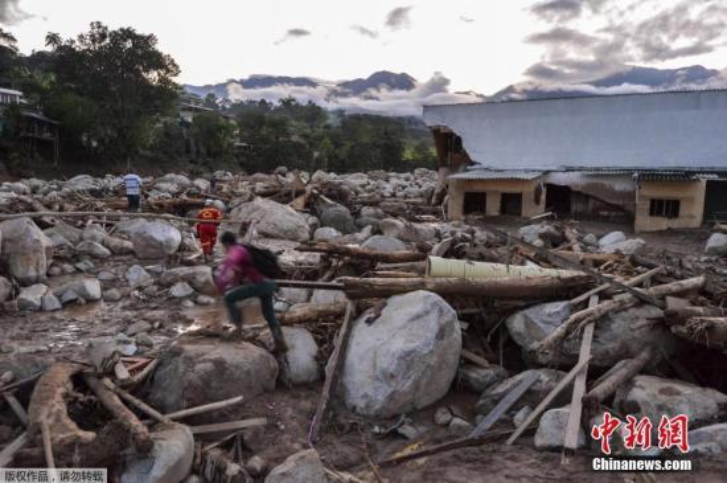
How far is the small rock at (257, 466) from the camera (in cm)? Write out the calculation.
Edges: (250, 457), (264, 475)
Real size ≈ 20.3 cm
Size in the image = √((264 - 250)² + (475 - 457)²) = 23 px
Focal length ≈ 530 px
Distance = focal length × real size / size in the image = 530 × 20.3 / 23 = 467.8 cm
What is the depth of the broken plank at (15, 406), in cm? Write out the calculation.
Edges: (4, 392), (26, 425)
Real size ≈ 36.7 cm
Size in the image = √((26 - 4)² + (425 - 392)²) = 40 px
Distance = focal length × real size / size in the image = 530 × 36.7 / 40 = 486.3 cm
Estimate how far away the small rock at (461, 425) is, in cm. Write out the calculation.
Edges: (449, 422), (469, 433)
Real size ≈ 23.9 cm
Size in the image = √((469 - 449)² + (433 - 422)²) = 23 px
Distance = focal length × real size / size in the image = 530 × 23.9 / 23 = 550.7 cm
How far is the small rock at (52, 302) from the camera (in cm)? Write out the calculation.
Edges: (41, 304), (61, 304)
Real size ≈ 32.3 cm
Size in the image = 61 - 41 = 20 px
Distance = focal length × real size / size in the image = 530 × 32.3 / 20 = 856.0 cm
